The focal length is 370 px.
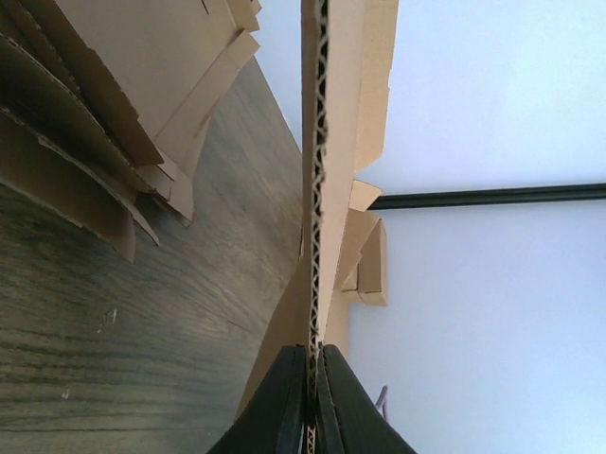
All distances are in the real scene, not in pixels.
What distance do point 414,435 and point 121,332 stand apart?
27.25 inches

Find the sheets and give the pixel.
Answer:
(77, 95)

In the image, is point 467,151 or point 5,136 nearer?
point 5,136

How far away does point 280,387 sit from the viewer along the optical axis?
2.73 inches

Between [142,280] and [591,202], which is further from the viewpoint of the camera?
[591,202]

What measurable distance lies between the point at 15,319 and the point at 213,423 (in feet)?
0.918

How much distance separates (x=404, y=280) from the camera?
919 millimetres

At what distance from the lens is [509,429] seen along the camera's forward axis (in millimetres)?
730

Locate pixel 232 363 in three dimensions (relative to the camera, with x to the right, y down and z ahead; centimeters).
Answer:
(-9.7, 17.4, 48.2)

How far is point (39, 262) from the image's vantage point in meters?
0.240

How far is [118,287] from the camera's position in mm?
305

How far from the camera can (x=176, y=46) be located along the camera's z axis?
36.3cm

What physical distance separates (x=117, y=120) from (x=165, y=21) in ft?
0.486

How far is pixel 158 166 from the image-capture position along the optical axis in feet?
0.972

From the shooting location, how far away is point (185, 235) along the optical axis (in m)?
0.394

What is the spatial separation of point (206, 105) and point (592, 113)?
0.694 m

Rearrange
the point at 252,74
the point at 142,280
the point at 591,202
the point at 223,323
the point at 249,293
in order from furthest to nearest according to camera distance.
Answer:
the point at 591,202, the point at 252,74, the point at 249,293, the point at 223,323, the point at 142,280

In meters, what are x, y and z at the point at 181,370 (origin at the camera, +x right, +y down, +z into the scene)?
(-0.129, 0.144, 0.380)
